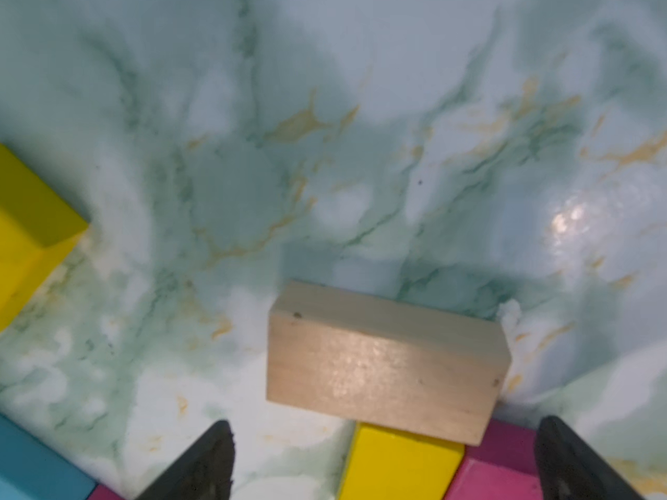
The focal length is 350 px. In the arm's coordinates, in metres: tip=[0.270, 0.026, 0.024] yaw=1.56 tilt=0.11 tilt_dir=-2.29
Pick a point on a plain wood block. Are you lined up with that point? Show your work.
Plain wood block: pixel (388, 362)
Spot straight below the gripper: (378, 433)
Gap right in the picture: about 0.003 m
Gap up in the picture: about 0.023 m
Picture right, in the arm's axes = (cos(yaw), sin(yaw)) = (cos(1.56), sin(1.56)) = (0.011, 1.000)
Picture up, in the arm's axes = (-sin(yaw), cos(yaw)) = (-1.000, 0.011)
Move = gap right * picture right + gap up * picture up = 0.003 * (0.011, 1.000) + 0.023 * (-1.000, 0.011) = (-0.023, 0.003) m
Target = tip + move = (0.270, 0.026) + (-0.023, 0.003) = (0.247, 0.029) m
Distance to move = sqrt((-0.023)^2 + 0.003^2) = 0.023 m
Lined up (within 0.02 m)? 0.023 >= 0.02, so no
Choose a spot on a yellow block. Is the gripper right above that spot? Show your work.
Yellow block: pixel (397, 487)
Spot straight below the gripper: (378, 433)
Gap right in the picture: about 0.006 m
Gap up in the picture: about -0.021 m
Picture right, in the arm's axes = (cos(yaw), sin(yaw)) = (cos(1.56), sin(1.56)) = (0.011, 1.000)
Picture up, in the arm's axes = (-sin(yaw), cos(yaw)) = (-1.000, 0.011)
Move = gap right * picture right + gap up * picture up = 0.006 * (0.011, 1.000) + (-0.021) * (-1.000, 0.011) = (0.021, 0.006) m
Target = tip + move = (0.270, 0.026) + (0.021, 0.006) = (0.291, 0.032) m
Distance to move = sqrt(0.021^2 + 0.006^2) = 0.022 m
Lined up (within 0.02 m)? 0.022 >= 0.02, so no
